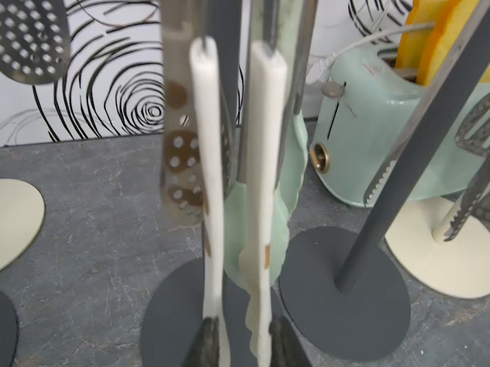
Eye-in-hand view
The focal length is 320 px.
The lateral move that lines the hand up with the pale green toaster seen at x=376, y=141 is 146 mm to the right.
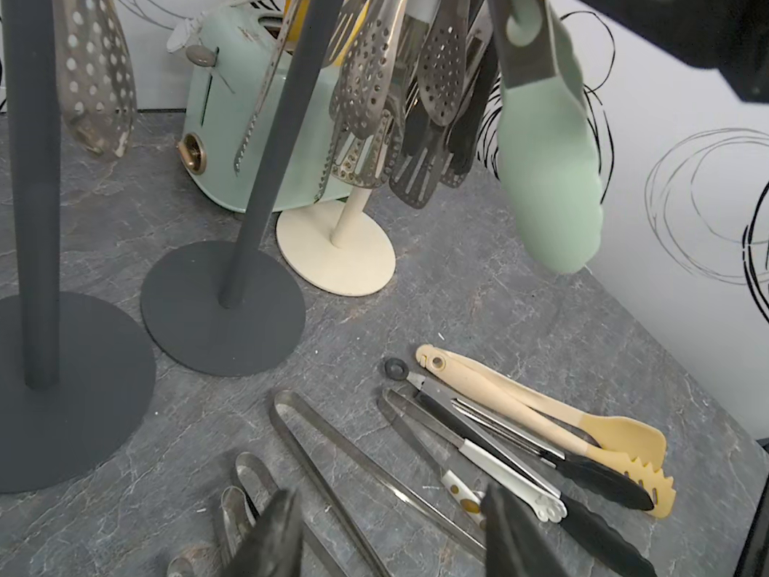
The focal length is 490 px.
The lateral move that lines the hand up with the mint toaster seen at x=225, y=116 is 148 mm to the left.
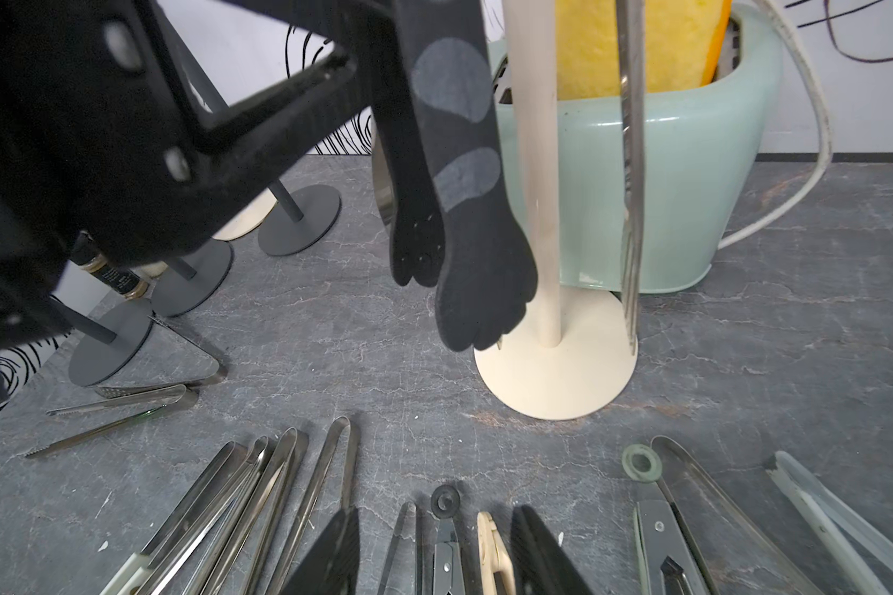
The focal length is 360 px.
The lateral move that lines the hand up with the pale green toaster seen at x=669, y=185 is 149 mm to the right.
